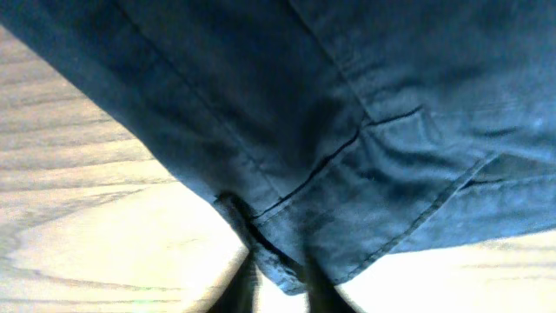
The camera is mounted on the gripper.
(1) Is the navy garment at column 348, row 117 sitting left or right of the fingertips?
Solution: right
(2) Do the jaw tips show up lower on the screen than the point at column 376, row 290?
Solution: no
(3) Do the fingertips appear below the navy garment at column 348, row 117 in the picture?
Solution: yes
